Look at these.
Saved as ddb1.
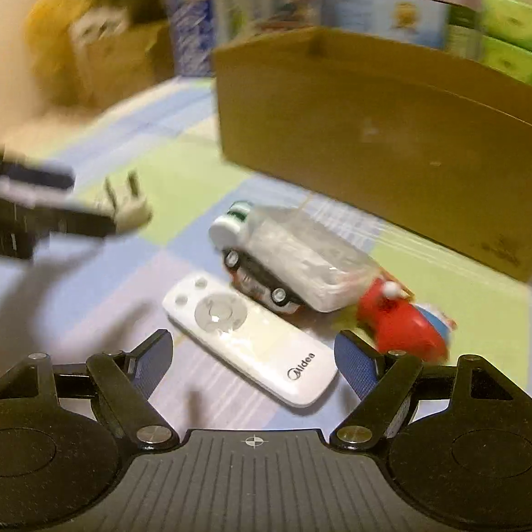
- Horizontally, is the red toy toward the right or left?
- right
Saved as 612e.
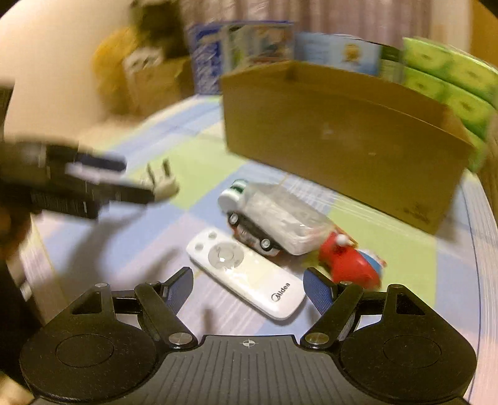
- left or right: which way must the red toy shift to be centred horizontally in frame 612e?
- left
